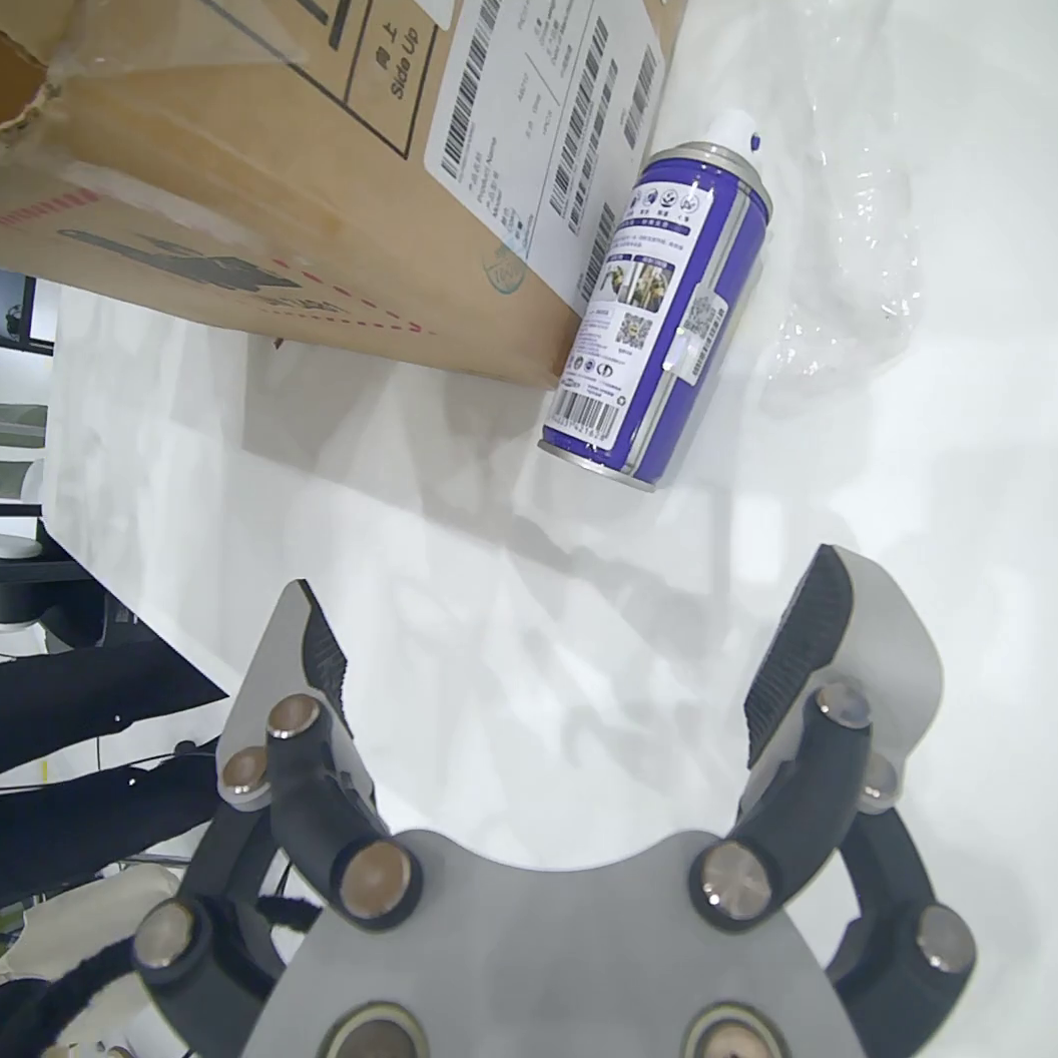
Q1. Do you know how wide the blue spray can at [668, 320] is? [cm]
A1. 5 cm

Q2. real length of the blue spray can at [668, 320]? [cm]
A2. 11 cm

Q3. Range to the blue spray can at [668, 320]? [cm]
A3. 14 cm

